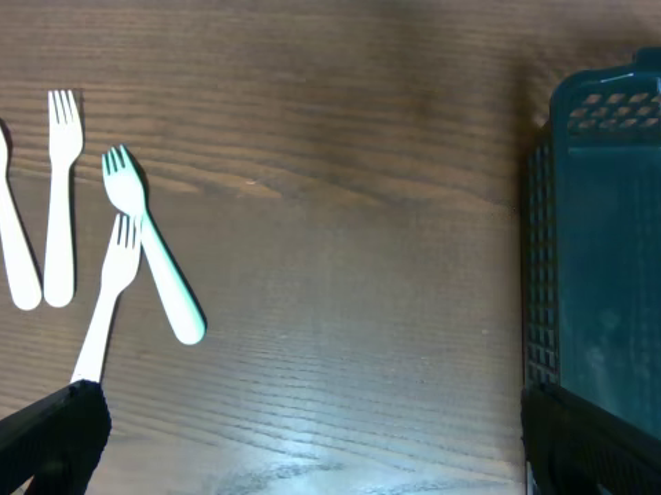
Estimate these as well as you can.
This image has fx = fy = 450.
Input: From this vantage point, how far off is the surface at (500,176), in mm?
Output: 319 millimetres
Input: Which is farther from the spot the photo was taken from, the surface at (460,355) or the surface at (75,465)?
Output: the surface at (460,355)
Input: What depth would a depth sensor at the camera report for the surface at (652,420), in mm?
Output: 297 millimetres
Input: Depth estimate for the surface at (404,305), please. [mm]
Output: 314 millimetres
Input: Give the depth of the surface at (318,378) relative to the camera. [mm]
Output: 313 millimetres
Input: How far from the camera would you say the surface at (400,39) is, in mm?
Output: 331 millimetres
